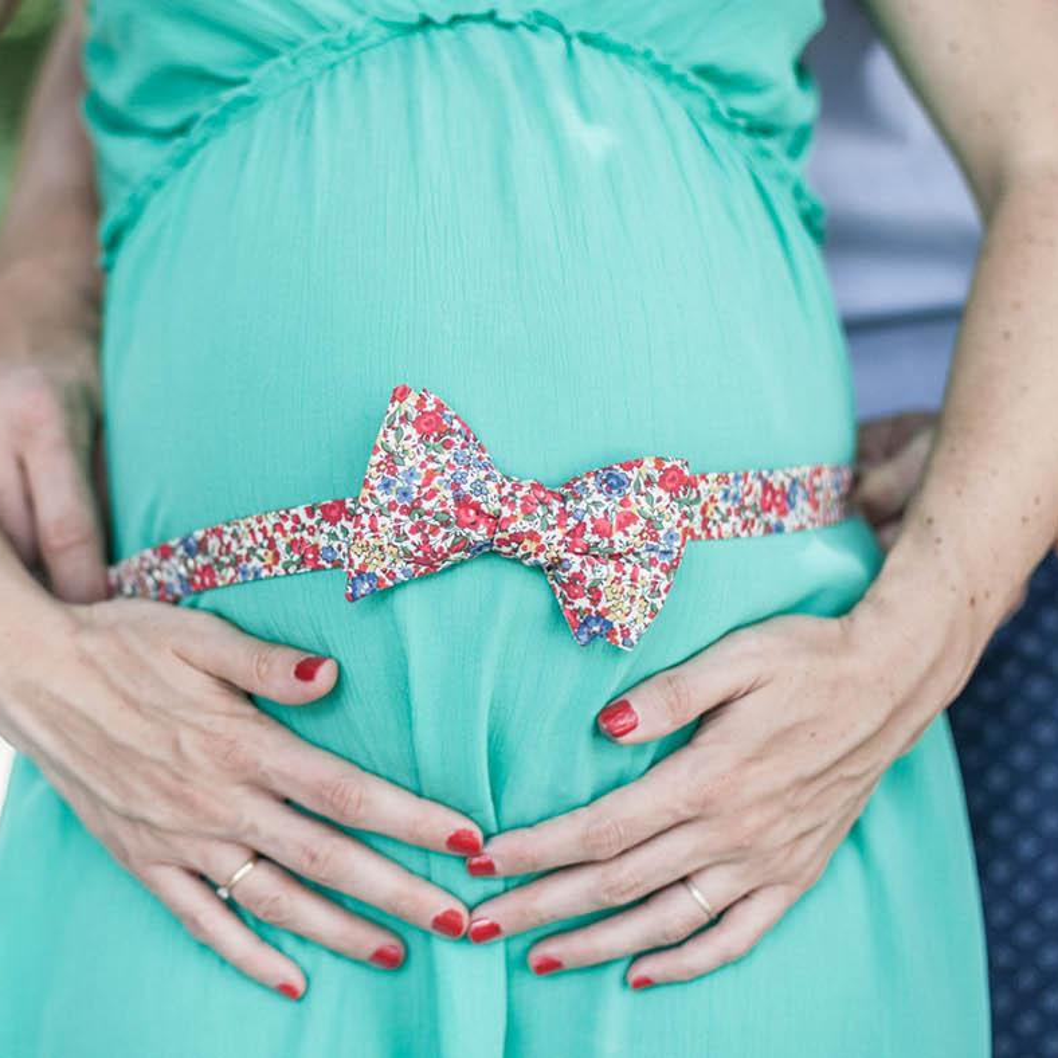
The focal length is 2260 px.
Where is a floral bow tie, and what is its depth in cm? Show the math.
Pixel: (498, 516)
Edge pixels: (109, 572), (842, 510)
Apparent size = sqrt((842 - 109)^2 + (572 - 510)^2) = 736 px
Real size ≈ 26.0 cm
Distance from the camera = focal length * real size / apparent size = 2260 * 26.0 / 736 = 79.8 cm
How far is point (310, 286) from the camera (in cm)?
83.9
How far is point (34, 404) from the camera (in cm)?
93.8
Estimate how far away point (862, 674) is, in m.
0.84
